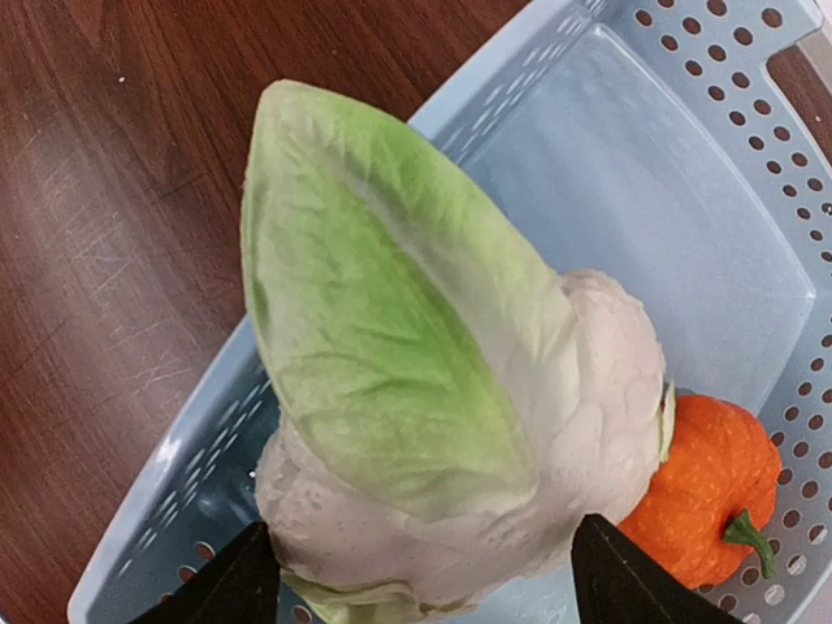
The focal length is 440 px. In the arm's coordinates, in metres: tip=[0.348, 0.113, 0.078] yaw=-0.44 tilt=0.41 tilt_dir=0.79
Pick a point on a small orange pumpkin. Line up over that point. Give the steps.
Small orange pumpkin: at (702, 488)
Where the gripper would land: (429, 545)
Offset right in the image ≈ 0.095 m
Offset up in the image ≈ -0.009 m, after correcting for the viewing angle (in raw pixels, the point is above the landing spot)
Image right, in the arm's axes = (cos(yaw), sin(yaw)) = (cos(-0.44), sin(-0.44)) = (0.905, -0.426)
Image up, in the arm's axes = (-sin(yaw), cos(yaw)) = (0.426, 0.905)
Move = offset right × image right + offset up × image up = 0.095 × (0.905, -0.426) + (-0.009) × (0.426, 0.905) = (0.082, -0.049) m
Target = tip + move = (0.348, 0.113) + (0.082, -0.049) = (0.430, 0.064) m
Length of the move = √(0.082² + (-0.049)²) = 0.096 m
Already lined up (within 0.02 m)? 0.096 ≥ 0.02, so no
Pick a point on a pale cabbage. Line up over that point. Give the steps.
Pale cabbage: at (429, 390)
Where the gripper would land: (429, 545)
Offset right in the image ≈ -0.003 m
Offset up in the image ≈ 0.043 m
Image right, in the arm's axes = (cos(yaw), sin(yaw)) = (cos(-0.44), sin(-0.44)) = (0.905, -0.426)
Image up, in the arm's axes = (-sin(yaw), cos(yaw)) = (0.426, 0.905)
Move = offset right × image right + offset up × image up = -0.003 × (0.905, -0.426) + 0.043 × (0.426, 0.905) = (0.016, 0.040) m
Target = tip + move = (0.348, 0.113) + (0.016, 0.040) = (0.364, 0.153) m
Length of the move = √(0.016² + 0.040²) = 0.043 m
Already lined up (within 0.02 m)? 0.043 ≥ 0.02, so no
